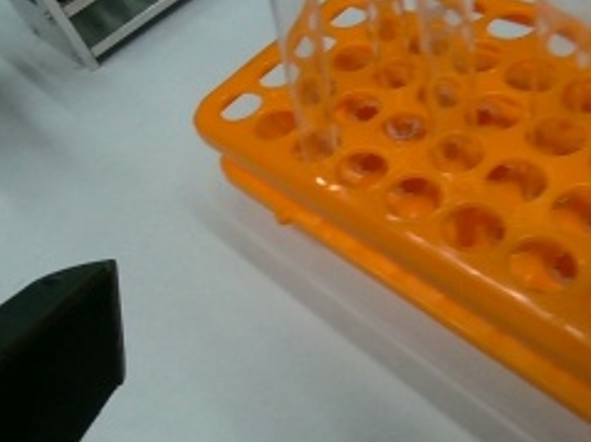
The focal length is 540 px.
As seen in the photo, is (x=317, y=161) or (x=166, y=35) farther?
(x=166, y=35)

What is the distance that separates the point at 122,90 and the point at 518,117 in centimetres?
25.2

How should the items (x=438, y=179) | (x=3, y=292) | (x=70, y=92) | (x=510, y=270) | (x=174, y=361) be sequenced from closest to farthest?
1. (x=510, y=270)
2. (x=438, y=179)
3. (x=174, y=361)
4. (x=3, y=292)
5. (x=70, y=92)

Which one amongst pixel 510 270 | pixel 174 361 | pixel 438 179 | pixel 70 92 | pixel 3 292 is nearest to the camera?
pixel 510 270

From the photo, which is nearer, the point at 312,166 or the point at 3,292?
the point at 312,166

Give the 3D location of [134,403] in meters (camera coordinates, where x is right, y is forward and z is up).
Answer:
(-0.061, 0.206, -0.070)

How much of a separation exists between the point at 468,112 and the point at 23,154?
27.2 centimetres

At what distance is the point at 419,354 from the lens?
0.611ft

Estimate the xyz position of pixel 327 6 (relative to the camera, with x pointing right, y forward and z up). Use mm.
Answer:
(15, 248, 98)

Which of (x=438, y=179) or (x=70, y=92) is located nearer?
(x=438, y=179)

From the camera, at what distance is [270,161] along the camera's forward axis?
19.7 cm

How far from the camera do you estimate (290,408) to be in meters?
0.19

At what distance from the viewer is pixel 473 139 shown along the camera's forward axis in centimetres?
17.5

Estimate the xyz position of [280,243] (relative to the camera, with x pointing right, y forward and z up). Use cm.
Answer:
(-0.6, 23.5, -1.0)

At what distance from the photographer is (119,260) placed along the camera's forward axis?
255 millimetres

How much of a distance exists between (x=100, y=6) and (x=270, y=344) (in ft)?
0.89

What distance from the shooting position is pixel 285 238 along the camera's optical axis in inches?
9.29

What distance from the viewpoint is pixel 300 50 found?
166 millimetres

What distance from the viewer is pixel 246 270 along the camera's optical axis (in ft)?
0.76

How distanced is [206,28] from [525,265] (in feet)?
0.95

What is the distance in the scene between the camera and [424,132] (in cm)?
18.6

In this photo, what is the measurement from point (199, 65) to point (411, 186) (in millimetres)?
210

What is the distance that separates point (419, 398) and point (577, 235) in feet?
0.24
